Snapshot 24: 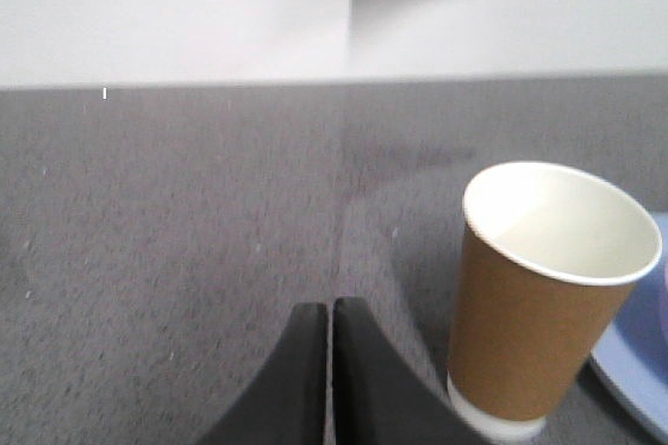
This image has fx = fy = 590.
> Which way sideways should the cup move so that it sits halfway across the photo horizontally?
Left.
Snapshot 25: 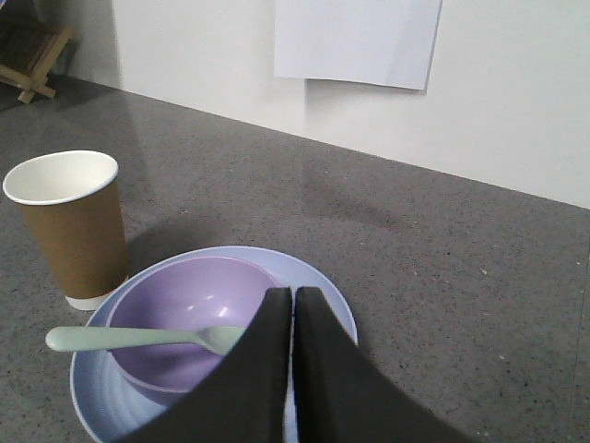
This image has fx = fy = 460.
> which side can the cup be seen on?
Left.
